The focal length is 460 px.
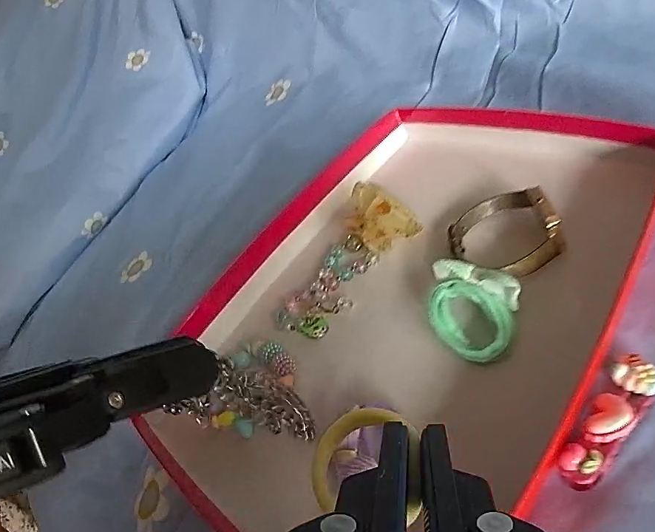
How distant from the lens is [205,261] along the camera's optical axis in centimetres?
39.4

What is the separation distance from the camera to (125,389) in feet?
0.454

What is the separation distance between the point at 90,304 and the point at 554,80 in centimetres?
54.0

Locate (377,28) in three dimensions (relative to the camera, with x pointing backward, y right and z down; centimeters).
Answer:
(-50.0, 4.9, -29.1)

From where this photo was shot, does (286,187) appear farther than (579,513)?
Yes

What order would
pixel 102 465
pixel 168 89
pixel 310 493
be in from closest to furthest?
1. pixel 310 493
2. pixel 102 465
3. pixel 168 89

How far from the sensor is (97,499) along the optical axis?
270 millimetres

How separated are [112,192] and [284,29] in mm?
365

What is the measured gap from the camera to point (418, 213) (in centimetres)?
27.8

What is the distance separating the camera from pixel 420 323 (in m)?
0.217

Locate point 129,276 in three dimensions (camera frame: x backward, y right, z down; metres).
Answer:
(-0.488, -0.229, 0.007)

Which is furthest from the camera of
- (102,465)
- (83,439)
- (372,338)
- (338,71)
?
(338,71)

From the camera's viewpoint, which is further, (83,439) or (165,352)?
(165,352)

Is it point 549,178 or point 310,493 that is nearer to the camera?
point 310,493

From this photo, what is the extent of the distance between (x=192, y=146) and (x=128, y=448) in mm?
524

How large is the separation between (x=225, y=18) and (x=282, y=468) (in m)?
0.732

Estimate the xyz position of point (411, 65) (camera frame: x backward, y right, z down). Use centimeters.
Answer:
(-46.9, 8.5, -22.7)

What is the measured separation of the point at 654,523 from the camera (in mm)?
100

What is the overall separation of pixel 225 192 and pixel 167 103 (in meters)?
0.386

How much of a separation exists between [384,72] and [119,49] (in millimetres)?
564

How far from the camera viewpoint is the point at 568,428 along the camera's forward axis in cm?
12.6

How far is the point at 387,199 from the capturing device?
24.9 cm

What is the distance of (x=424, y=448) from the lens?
10.4 cm
